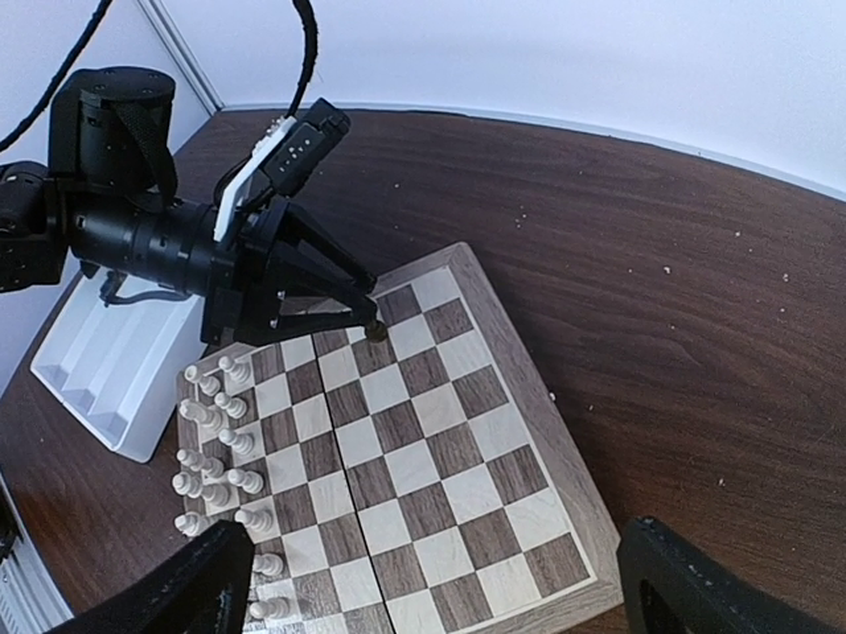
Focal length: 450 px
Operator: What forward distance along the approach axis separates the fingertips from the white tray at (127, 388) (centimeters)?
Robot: 26.9cm.
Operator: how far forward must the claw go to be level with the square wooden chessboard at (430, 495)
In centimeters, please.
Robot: 13.3cm.
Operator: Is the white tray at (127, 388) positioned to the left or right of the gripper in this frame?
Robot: Left.
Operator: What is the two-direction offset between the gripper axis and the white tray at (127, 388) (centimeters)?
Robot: Left: 32.3cm / down: 14.5cm.
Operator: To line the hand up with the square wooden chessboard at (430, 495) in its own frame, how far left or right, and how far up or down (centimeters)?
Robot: Left: 0.2cm / down: 12.1cm.
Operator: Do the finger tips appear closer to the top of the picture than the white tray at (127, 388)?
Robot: Nope.
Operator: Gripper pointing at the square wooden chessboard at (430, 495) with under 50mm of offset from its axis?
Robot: Nope.
